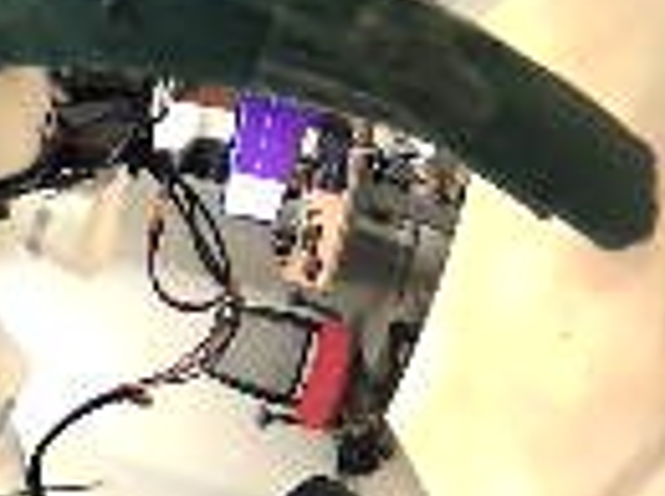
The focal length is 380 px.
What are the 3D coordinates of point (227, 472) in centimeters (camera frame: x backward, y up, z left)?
(-174.6, -114.2, 44.9)

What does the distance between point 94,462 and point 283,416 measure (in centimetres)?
97.7

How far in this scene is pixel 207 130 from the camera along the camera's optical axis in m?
3.678

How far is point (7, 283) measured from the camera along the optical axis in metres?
1.820

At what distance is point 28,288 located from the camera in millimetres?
1875

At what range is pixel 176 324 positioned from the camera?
87.39 inches

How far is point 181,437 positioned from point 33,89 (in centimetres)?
204.8

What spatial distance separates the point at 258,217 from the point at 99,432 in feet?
4.742

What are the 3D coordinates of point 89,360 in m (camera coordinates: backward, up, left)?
(-1.774, -0.611, 1.293)

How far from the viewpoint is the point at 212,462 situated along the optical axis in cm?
174.6

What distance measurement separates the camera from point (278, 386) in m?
1.927

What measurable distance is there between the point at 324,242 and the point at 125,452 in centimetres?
137.7

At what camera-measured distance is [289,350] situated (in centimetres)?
196.1

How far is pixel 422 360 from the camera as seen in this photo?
69.2cm

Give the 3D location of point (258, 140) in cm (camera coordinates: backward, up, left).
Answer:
(-193.2, 53.2, 33.4)

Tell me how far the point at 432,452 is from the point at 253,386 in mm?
1520

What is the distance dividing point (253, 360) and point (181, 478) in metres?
0.708

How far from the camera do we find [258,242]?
2.491 metres
